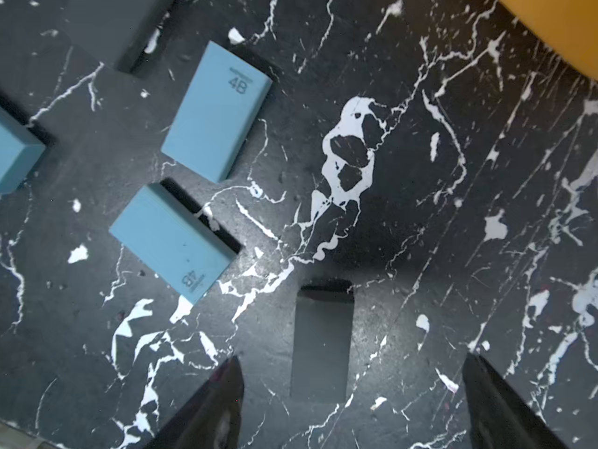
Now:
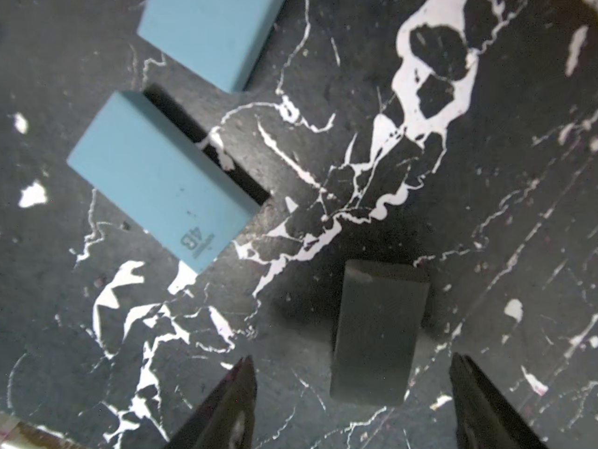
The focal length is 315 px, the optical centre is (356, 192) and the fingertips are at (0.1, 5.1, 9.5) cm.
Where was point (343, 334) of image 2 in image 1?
[298, 347]
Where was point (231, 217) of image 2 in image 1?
[217, 262]
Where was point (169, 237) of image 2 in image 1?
[173, 278]
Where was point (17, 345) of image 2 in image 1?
[50, 372]
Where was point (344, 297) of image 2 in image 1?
[297, 318]
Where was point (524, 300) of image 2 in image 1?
[429, 314]
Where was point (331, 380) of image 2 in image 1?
[291, 387]
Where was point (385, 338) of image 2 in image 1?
[327, 347]
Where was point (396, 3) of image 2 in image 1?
[320, 124]
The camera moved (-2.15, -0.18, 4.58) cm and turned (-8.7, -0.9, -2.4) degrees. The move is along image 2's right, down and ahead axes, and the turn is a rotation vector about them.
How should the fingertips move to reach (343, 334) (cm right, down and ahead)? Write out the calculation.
In image 1: (298, 347)
Lens distortion: small, but non-square pixels can throw off triangulation
Estimated depth ≈ 9.6 cm
Right of the camera ≈ -0.4 cm
Down from the camera ≈ 4.0 cm
Offset = (right, down, depth) - fingertips = (-0.4, 4.0, 9.6) - (0.1, 5.1, 9.5) = (-0.5, -1.1, 0.1) cm
If I closed now, would that point be between the fingertips? maybe
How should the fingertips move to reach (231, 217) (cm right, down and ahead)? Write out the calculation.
In image 1: (217, 262)
Lens distortion: small, but non-square pixels can throw off triangulation
Estimated depth ≈ 8.6 cm
Right of the camera = (x - centre x) × depth / focal length = (231 - 356) × 8.6 / 315 = -3.4 cm
Down from the camera = (y - centre y) × depth / focal length = (217 - 192) × 8.6 / 315 = 0.7 cm
Offset = (right, down, depth) - fingertips = (-3.4, 0.7, 8.6) - (0.1, 5.1, 9.5) = (-3.5, -4.4, -0.9) cm
If I closed now, would that point be between the fingertips? no
